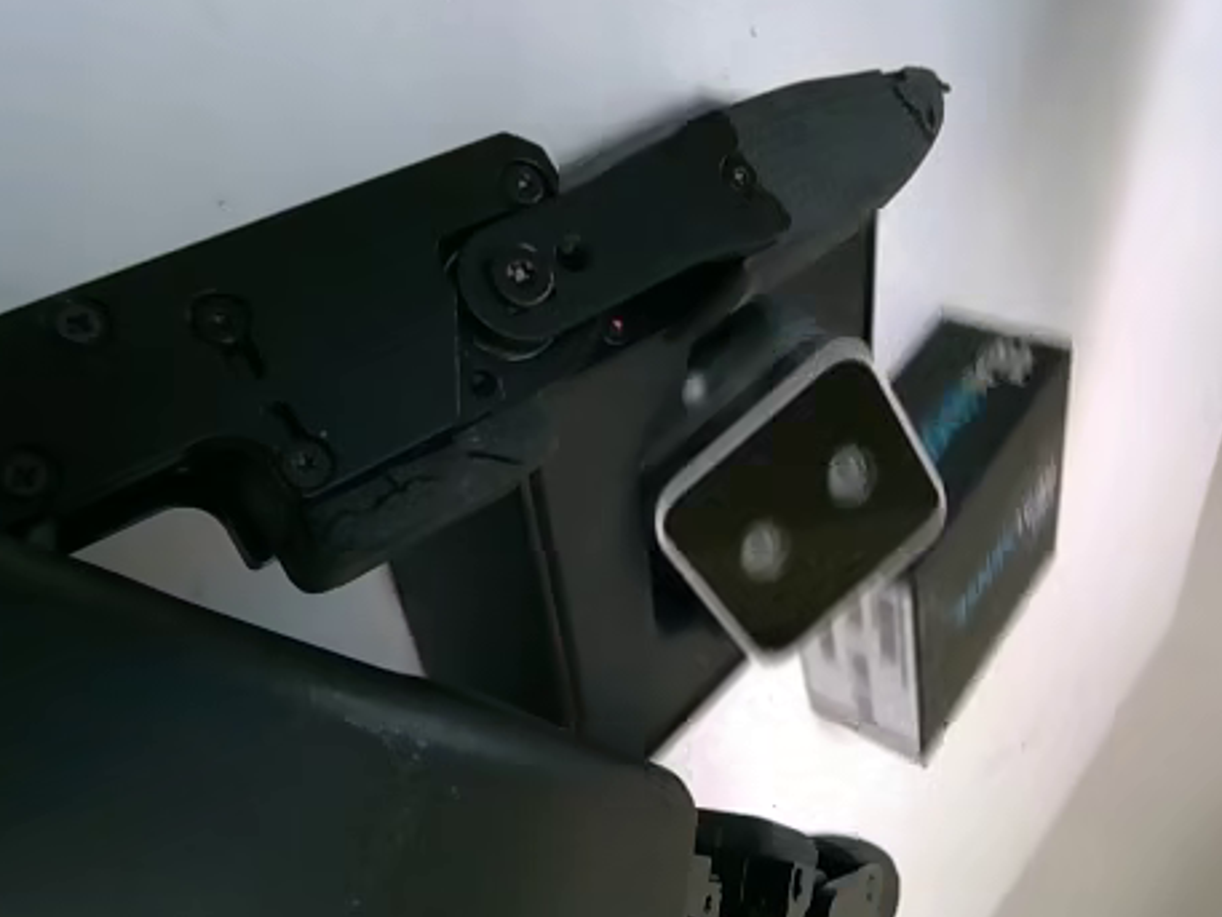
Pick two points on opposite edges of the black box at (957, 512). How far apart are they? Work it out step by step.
Real size: about 12.2 cm
Opposite edges: (881, 738), (1017, 335)
Size in pixels = sqrt((1017 - 881)^2 + (738 - 335)^2) = 425 px
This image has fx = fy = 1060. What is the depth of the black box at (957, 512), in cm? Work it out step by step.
Distance = focal length * real size / size in pixels = 1060 * 12.2 / 425 = 30.4 cm
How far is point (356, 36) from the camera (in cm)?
13.6
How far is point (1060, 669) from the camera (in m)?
0.602
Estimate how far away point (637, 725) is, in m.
0.171
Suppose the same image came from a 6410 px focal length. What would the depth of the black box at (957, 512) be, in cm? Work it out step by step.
Distance = focal length * real size / size in pixels = 6410 * 12.2 / 425 = 184.0 cm
